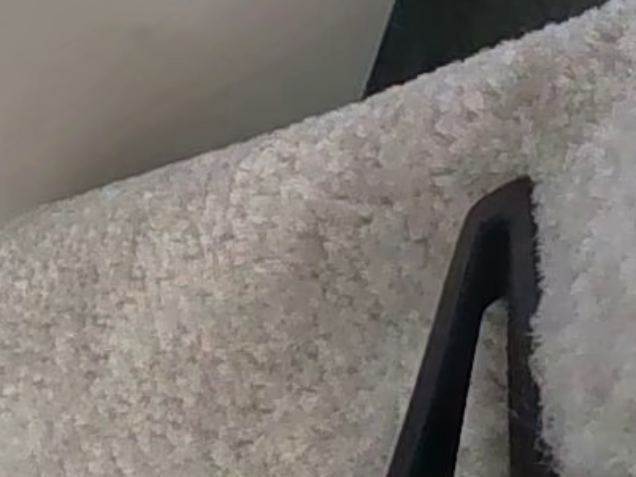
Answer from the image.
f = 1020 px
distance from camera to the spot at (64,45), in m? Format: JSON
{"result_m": 0.219}
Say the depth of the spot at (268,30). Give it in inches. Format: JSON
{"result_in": 9.2}
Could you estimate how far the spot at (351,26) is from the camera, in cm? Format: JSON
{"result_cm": 24.9}
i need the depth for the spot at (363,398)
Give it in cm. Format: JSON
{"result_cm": 15.1}
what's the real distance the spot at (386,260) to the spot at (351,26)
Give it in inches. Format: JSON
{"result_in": 4.5}
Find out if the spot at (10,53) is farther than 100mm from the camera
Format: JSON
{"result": true}
